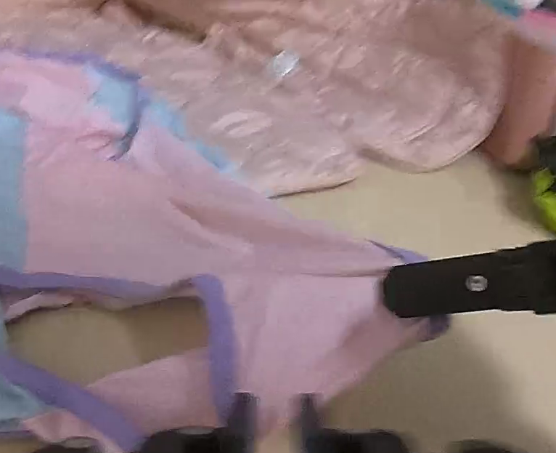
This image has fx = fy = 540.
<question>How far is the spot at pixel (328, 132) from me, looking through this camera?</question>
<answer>48.5 cm or so.</answer>
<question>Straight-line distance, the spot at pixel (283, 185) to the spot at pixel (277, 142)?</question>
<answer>Best guess: 7.5 cm.</answer>
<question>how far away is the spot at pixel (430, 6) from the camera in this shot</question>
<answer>The camera is 57.7 cm from the spot at pixel (430, 6).</answer>
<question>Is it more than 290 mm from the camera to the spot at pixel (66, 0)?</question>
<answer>Yep</answer>
